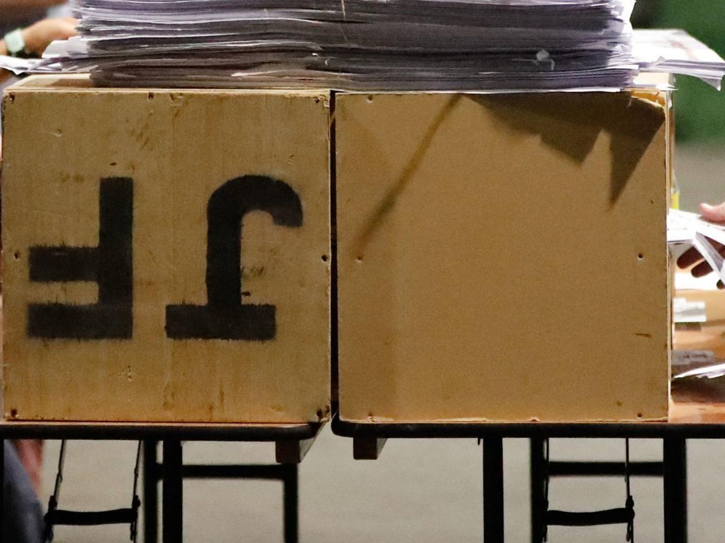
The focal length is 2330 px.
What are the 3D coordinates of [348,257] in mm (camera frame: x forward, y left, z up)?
(2515, 16, 15)

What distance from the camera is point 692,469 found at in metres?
5.42

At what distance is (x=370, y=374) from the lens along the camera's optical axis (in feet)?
8.34

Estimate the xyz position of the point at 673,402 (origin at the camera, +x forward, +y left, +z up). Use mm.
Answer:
(2670, -355, -149)

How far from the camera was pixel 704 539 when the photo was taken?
192 inches

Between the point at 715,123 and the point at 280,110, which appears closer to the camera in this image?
the point at 280,110

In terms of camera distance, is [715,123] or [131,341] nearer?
[131,341]

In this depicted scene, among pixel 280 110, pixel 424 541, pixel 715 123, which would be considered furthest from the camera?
pixel 715 123

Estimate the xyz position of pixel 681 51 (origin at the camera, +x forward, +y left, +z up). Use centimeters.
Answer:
(267, -37, 25)

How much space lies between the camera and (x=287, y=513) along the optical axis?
3887 millimetres

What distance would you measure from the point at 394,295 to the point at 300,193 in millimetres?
151

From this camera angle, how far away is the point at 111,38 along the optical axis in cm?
252

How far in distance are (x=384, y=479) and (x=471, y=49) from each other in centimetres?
303

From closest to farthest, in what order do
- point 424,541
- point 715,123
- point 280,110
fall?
point 280,110
point 424,541
point 715,123

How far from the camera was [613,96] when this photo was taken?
8.05 ft

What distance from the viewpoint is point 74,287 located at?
254cm

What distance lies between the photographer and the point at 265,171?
2.49 meters

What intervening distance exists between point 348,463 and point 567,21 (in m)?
3.27

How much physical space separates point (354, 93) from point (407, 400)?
340 millimetres

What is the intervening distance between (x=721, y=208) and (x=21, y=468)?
5.25ft

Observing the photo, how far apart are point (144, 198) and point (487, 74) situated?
39 cm

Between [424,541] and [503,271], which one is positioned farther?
[424,541]

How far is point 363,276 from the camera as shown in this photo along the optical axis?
8.26 feet
